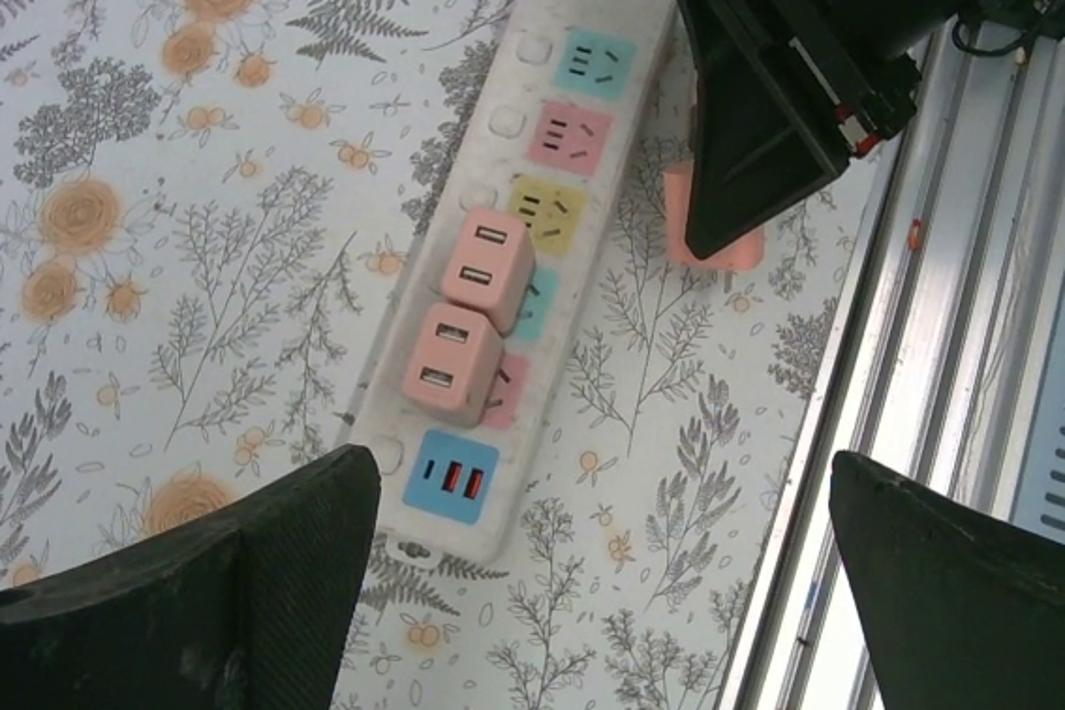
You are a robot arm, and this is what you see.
[request] Could a hand that only just wraps around the power strip seen at (553,130) manage to wrap around the blue USB outlet seen at (453,474)?
[reply] yes
[request] A snug case is made for the blue USB outlet seen at (453,474) and another for the power strip seen at (553,130). Which case should the gripper reach for to store the blue USB outlet seen at (453,474), the smaller box or the bigger box?
[reply] the smaller box
